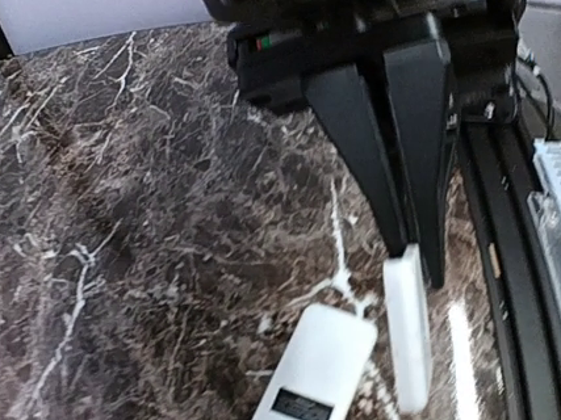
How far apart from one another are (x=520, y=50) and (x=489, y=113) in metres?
0.133

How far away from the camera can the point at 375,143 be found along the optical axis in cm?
13.8

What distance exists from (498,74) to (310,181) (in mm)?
250

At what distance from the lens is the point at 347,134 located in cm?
14.1

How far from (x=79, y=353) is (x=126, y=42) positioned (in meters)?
0.459

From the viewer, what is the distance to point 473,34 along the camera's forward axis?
0.142 meters

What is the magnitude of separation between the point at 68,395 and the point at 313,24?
1.011ft

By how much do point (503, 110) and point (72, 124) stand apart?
0.486 m

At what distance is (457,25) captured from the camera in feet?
0.454

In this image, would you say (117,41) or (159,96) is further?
(117,41)

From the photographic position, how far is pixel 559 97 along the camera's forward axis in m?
0.442

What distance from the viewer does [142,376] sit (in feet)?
1.001

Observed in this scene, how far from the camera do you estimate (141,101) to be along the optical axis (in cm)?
50.6

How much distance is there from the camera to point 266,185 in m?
0.402

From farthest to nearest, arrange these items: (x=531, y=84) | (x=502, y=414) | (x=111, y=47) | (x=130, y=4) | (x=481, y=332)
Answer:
(x=130, y=4), (x=111, y=47), (x=531, y=84), (x=481, y=332), (x=502, y=414)

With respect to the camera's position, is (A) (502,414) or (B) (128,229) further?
(B) (128,229)

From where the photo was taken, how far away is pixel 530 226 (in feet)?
1.124

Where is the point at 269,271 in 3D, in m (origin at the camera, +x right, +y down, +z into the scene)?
(-0.008, 0.047, 0.348)

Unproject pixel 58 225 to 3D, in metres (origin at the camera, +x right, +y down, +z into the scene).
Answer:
(-0.217, 0.012, 0.404)

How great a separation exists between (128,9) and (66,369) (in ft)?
1.939

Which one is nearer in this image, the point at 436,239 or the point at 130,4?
the point at 436,239

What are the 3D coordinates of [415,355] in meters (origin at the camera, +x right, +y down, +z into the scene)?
(0.039, 0.042, 0.121)

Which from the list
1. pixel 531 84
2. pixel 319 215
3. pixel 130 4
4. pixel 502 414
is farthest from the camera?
pixel 130 4
